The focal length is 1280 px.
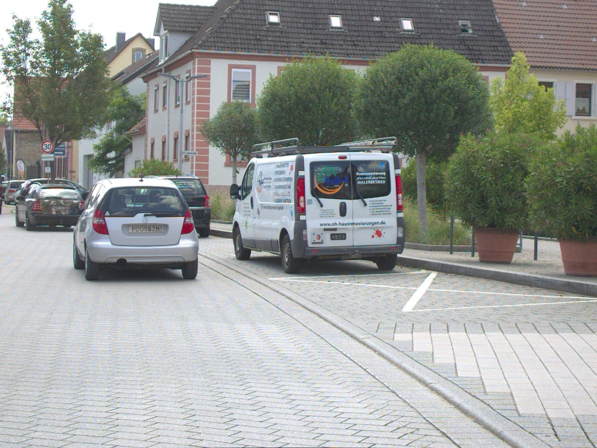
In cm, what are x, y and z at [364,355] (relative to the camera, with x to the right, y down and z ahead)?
(61, 121, 1192)

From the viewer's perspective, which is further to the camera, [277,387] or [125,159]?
[125,159]

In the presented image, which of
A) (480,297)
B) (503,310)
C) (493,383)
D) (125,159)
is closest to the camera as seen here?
(493,383)

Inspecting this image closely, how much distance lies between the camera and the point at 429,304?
16201 millimetres

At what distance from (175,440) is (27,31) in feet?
170

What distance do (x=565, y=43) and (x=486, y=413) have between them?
54.0 m

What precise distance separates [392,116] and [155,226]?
31.1 ft

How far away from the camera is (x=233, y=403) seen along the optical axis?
9.28 metres

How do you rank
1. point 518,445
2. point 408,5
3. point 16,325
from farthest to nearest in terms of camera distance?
point 408,5 > point 16,325 > point 518,445

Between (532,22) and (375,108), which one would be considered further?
(532,22)

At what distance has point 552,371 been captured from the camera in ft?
35.2

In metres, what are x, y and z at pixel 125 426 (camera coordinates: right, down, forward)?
(-1.13, 1.32, 8.34)

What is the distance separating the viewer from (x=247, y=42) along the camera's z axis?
2247 inches

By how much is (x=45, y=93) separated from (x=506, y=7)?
2217 centimetres

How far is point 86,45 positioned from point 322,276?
125 ft

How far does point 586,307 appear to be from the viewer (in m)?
15.8

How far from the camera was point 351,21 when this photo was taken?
193 feet

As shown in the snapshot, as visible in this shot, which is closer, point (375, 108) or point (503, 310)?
point (503, 310)

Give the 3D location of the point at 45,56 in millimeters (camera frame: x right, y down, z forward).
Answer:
(-11566, -7581, 58268)

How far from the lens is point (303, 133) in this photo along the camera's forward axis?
110 feet

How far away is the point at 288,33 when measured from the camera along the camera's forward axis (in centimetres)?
5803

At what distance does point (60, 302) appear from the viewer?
17.0 meters

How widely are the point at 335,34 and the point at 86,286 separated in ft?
133
